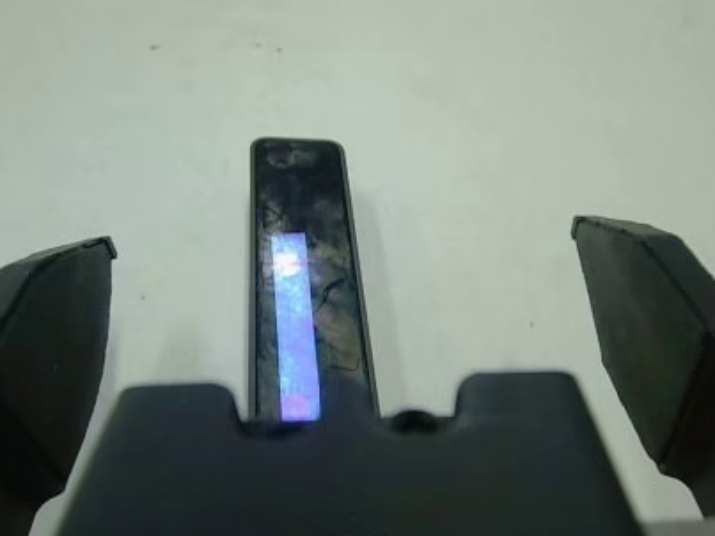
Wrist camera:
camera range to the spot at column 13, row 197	14.6 cm.
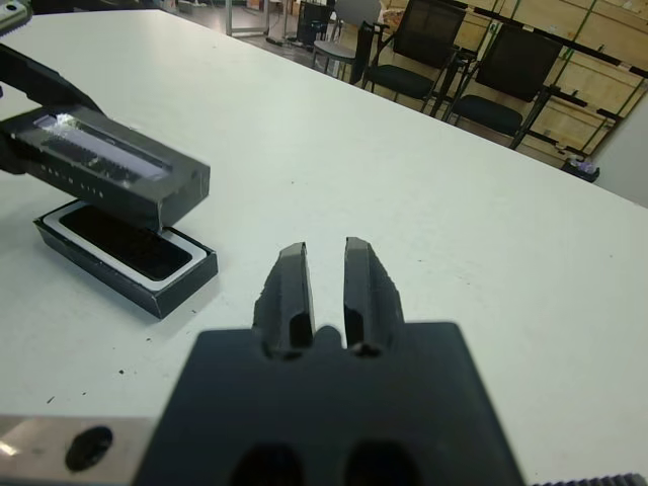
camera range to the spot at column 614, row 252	35.1 cm.
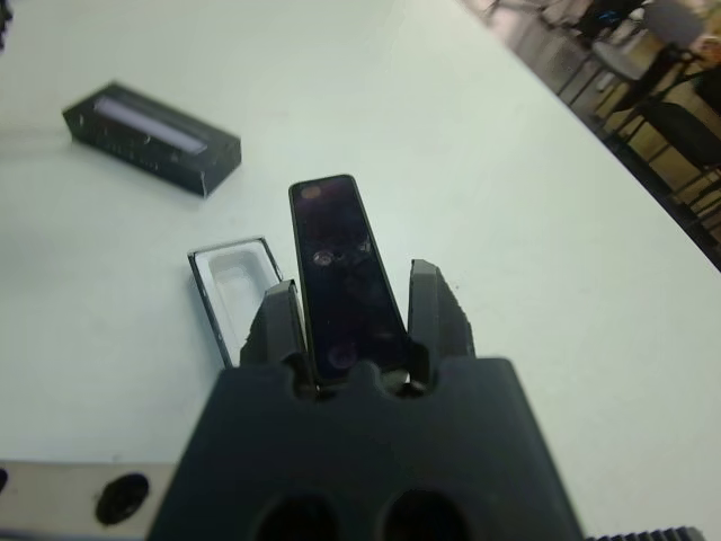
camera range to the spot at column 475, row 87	48.4 cm.
